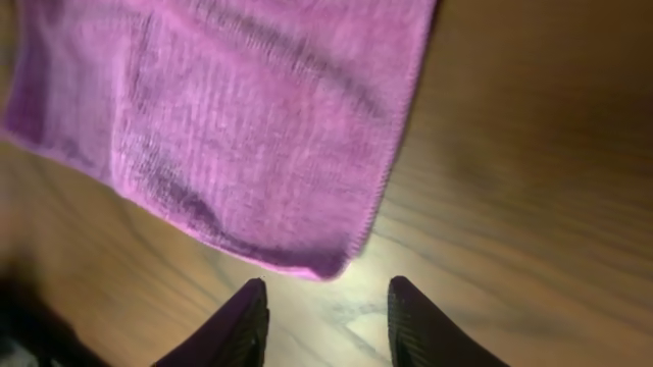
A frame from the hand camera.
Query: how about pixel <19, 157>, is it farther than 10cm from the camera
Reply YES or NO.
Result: YES
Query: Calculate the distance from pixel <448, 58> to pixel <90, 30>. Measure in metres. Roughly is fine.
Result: 0.24m
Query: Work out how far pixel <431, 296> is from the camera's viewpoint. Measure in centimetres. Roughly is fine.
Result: 16cm
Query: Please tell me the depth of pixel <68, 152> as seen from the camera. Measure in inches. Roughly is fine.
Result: 11in
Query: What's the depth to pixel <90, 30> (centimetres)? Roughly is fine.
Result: 23cm
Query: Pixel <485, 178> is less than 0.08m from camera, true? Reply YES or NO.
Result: NO
